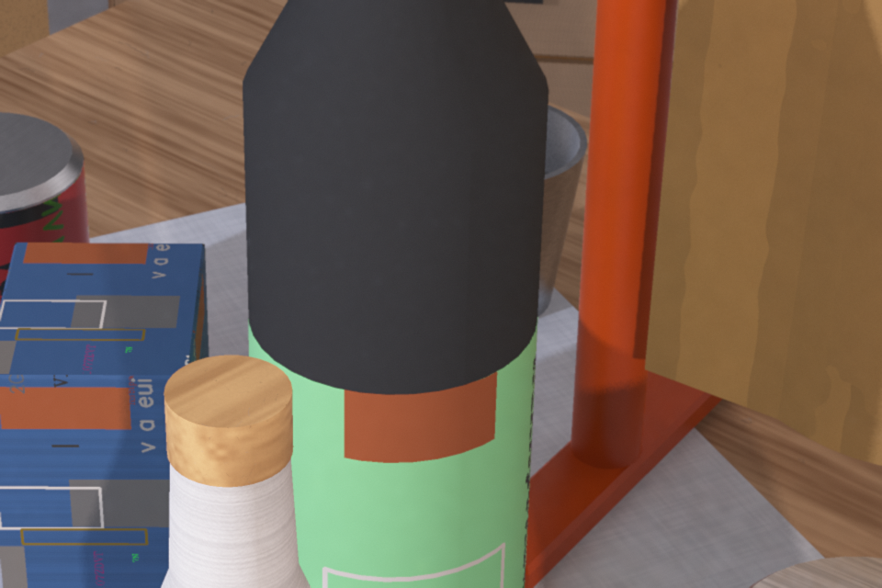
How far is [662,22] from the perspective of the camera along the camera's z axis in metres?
0.819

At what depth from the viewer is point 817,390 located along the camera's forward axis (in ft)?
2.710

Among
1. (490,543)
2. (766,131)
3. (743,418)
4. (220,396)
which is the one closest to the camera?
(220,396)

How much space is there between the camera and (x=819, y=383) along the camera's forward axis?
2.705 feet

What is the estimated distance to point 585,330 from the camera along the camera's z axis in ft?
2.920

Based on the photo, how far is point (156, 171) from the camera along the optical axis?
112.8cm

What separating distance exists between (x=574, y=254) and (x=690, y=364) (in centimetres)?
22.2

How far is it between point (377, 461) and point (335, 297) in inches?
2.24

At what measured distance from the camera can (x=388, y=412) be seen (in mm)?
708

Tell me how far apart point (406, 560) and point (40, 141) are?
26.8cm

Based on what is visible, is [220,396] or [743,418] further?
[743,418]

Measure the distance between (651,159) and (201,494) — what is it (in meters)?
0.319

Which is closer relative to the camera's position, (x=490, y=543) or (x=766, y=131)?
(x=490, y=543)

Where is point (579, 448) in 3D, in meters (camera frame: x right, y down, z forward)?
(0.052, 0.058, 0.918)

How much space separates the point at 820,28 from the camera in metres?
0.770

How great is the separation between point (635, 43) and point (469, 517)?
0.182m

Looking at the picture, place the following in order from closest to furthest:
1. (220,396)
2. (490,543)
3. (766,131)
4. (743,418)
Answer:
(220,396)
(490,543)
(766,131)
(743,418)

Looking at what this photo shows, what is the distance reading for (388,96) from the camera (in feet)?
2.170

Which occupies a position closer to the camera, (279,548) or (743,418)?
(279,548)

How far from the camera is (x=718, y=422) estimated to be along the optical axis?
968 mm

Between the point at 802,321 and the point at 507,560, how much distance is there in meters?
0.138

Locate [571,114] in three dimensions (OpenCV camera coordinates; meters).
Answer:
(0.064, -0.087, 1.183)

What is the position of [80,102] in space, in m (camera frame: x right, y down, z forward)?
(-0.175, -0.093, 1.184)
